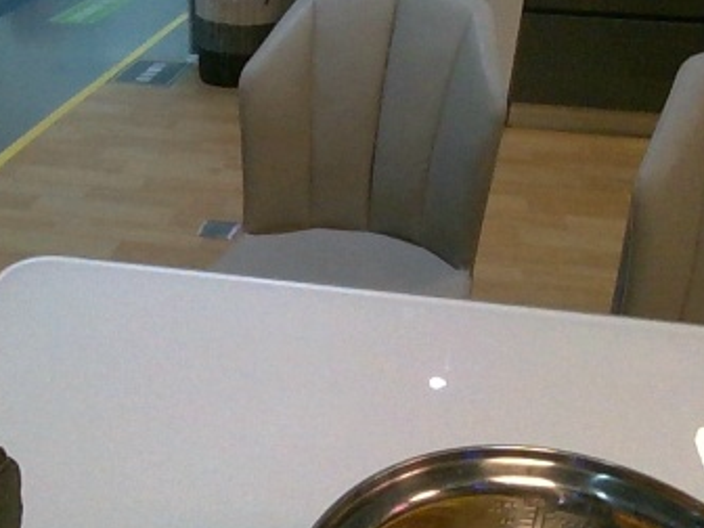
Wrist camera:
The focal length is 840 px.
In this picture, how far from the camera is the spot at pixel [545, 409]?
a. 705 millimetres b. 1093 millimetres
a.
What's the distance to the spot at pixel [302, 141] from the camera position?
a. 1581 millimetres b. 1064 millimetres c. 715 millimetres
a.
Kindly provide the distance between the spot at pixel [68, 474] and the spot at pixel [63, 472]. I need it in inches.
0.2 inches
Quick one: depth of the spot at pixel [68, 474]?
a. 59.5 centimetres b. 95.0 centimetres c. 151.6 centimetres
a.
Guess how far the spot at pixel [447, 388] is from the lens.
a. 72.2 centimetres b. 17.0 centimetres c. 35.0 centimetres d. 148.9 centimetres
a.
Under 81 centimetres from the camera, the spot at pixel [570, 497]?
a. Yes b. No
a.
